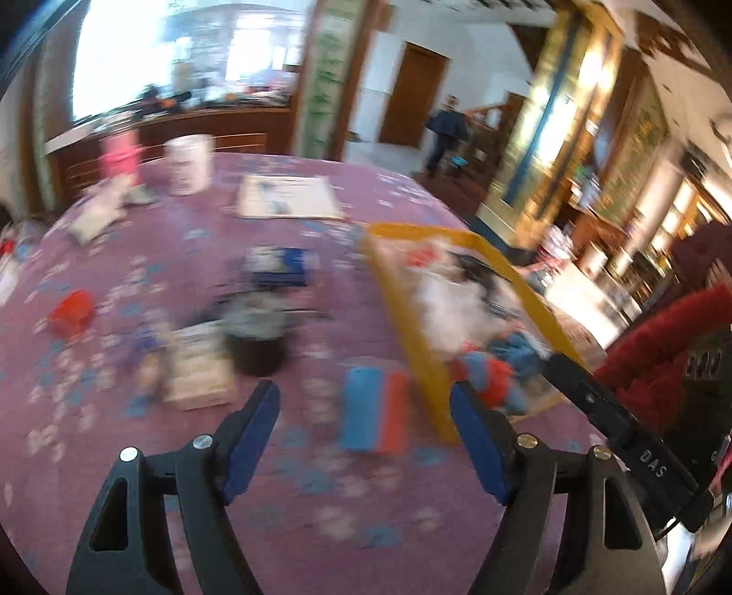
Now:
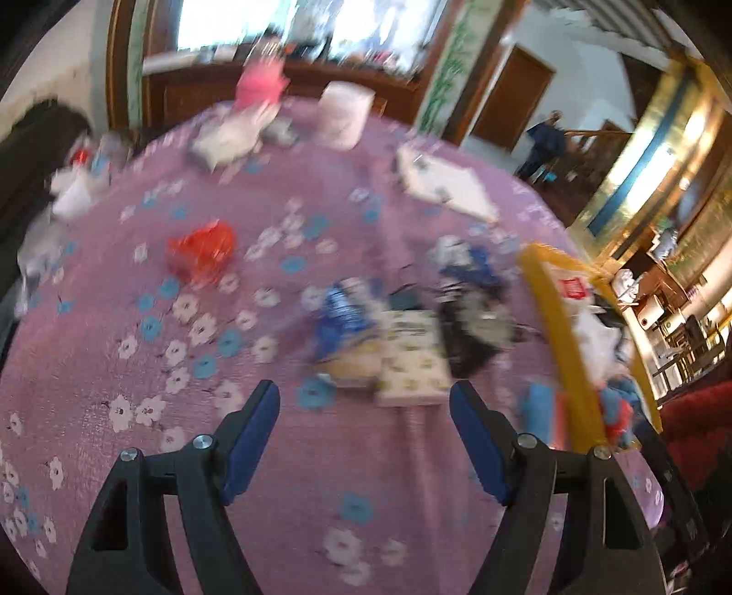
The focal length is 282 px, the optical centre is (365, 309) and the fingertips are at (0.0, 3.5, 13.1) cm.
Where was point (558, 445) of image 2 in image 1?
[391, 430]
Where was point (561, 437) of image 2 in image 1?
[396, 420]
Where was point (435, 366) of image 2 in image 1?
[212, 368]
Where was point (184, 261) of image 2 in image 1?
[62, 326]
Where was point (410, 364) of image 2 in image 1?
[186, 370]
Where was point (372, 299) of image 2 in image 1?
[165, 322]
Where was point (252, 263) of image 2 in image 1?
[103, 316]
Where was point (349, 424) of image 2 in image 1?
[156, 428]
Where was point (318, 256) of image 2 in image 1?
[149, 297]
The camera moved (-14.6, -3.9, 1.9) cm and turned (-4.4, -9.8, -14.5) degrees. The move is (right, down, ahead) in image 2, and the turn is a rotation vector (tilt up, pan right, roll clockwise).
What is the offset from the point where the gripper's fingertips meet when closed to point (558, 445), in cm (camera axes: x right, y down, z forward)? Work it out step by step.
Match in image 1: (391, 430)
Lens distortion: too large to triangulate
Depth ~ 19.5 cm
Right of the camera ~ 18.2 cm
Down from the camera ~ 12.8 cm
Offset = (right, down, depth) - fingertips = (18.2, 12.8, 19.5) - (0.0, 3.5, 13.1) = (18.2, 9.3, 6.4) cm
Between the fingers? no
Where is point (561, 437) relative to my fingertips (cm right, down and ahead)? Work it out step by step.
Match in image 1: (396, 420)
Lens distortion: too large to triangulate
Depth ~ 20.1 cm
Right of the camera ~ 18.9 cm
Down from the camera ~ 12.3 cm
Offset = (right, down, depth) - fingertips = (18.9, 12.3, 20.1) - (0.0, 3.5, 13.1) = (18.9, 8.8, 7.0) cm
Between the fingers? no
